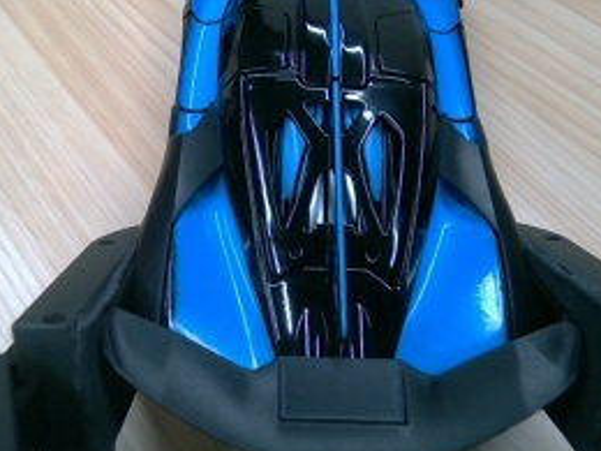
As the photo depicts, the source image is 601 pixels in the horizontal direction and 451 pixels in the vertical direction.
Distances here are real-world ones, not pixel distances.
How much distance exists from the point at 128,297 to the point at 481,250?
0.182ft

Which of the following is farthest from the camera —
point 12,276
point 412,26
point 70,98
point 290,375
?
point 70,98

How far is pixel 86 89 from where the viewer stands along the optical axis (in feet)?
0.438

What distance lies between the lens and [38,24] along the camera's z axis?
0.144 metres

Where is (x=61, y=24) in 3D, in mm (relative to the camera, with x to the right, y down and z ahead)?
(-71, -59, 144)

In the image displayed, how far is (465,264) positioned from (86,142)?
0.317ft

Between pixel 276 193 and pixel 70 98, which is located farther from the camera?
pixel 70 98

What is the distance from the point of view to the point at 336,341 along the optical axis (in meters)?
0.073

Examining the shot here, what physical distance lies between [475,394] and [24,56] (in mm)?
143

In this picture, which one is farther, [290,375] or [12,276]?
[12,276]

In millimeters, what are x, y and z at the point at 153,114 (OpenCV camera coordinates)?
(-39, -29, 130)

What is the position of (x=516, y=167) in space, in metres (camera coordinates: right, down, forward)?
(0.054, -0.014, 0.127)

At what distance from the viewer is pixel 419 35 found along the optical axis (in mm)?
87

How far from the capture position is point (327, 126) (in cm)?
8.0

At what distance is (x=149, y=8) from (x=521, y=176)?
0.116 meters

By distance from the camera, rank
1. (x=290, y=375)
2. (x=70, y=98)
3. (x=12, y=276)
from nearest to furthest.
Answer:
(x=290, y=375), (x=12, y=276), (x=70, y=98)

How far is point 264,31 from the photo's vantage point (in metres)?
0.085

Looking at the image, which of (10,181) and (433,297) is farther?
(10,181)

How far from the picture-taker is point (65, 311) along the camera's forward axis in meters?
0.066

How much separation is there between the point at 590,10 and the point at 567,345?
0.422ft

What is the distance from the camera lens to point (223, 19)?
0.089 meters

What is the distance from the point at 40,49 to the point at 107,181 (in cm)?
5.1

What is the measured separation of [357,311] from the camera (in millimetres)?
75
